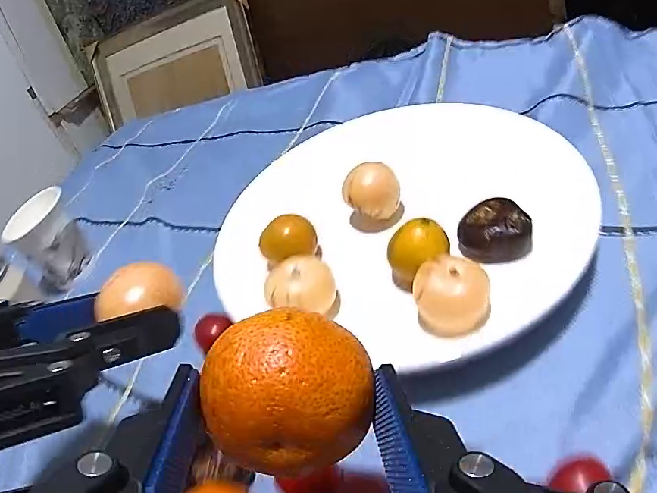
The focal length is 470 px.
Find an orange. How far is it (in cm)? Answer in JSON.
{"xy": [286, 379], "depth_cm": 10.4}
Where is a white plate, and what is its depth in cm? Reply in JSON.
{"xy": [451, 157], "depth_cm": 34.7}
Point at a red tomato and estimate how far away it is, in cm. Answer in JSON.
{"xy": [573, 475], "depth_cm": 14.7}
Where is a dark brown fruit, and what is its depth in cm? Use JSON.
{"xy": [493, 232], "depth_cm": 25.3}
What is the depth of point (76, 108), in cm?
150.3
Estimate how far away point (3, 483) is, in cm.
27.6
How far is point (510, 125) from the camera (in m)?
0.317
